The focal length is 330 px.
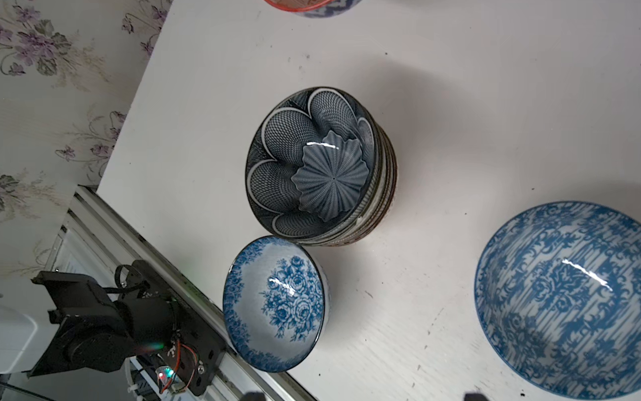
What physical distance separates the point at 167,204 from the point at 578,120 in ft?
1.603

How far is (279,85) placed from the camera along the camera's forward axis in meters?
0.422

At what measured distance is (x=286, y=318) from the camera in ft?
1.159

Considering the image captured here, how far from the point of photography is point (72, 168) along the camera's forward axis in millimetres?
598

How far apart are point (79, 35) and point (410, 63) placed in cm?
48.9

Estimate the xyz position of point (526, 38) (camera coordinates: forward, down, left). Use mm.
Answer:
(287, -134, -184)

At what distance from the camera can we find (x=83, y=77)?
561mm

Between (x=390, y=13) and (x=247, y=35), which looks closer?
(x=390, y=13)

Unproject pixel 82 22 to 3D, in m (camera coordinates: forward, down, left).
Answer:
(0.536, -0.237, 0.338)

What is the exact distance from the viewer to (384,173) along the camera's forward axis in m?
0.243

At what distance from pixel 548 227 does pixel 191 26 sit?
1.729 feet

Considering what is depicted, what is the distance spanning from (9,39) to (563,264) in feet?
2.226

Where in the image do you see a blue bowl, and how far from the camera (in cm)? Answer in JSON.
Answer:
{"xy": [582, 301], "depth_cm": 22.6}

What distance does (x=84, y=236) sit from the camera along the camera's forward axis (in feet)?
1.912

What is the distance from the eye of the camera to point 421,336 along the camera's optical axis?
29.1 cm

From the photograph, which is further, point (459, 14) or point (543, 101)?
point (459, 14)

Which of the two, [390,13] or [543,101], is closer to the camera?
[543,101]

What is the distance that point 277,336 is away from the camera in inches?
13.58
